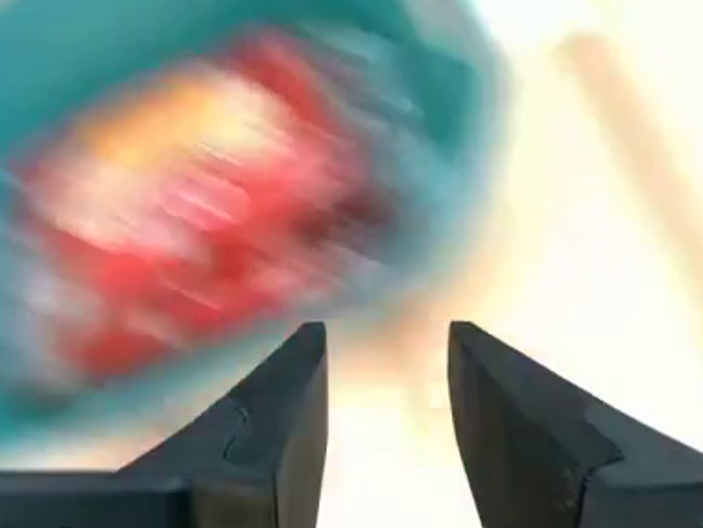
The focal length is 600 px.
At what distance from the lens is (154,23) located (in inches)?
11.26

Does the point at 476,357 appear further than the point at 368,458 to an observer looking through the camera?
No

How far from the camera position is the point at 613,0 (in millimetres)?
292

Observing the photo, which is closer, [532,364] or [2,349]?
[532,364]

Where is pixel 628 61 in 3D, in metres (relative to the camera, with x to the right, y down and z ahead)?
(0.133, -0.097, 0.283)

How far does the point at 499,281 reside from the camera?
0.909 feet

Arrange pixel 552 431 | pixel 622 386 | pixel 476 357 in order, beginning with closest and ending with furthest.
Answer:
pixel 552 431
pixel 476 357
pixel 622 386

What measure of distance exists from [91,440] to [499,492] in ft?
0.95

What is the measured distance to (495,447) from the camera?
8.4 cm

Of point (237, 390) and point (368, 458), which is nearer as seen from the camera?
point (237, 390)

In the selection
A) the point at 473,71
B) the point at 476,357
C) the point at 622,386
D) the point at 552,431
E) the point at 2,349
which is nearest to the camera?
the point at 552,431

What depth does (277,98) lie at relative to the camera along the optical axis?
290mm

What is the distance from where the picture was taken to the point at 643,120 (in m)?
0.28

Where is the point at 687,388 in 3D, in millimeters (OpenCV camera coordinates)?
(137, 51, 247)

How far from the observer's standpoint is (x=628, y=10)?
289mm

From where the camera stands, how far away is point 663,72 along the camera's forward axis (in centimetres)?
27.8

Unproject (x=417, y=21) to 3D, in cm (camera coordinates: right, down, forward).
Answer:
(2.7, -9.9, 24.1)

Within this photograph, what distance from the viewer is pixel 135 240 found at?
0.29m

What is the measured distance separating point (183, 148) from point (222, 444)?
253 millimetres

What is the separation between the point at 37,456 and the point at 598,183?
32.1cm

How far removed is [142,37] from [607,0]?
232 millimetres

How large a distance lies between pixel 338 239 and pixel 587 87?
141 millimetres

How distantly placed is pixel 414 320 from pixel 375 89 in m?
0.12
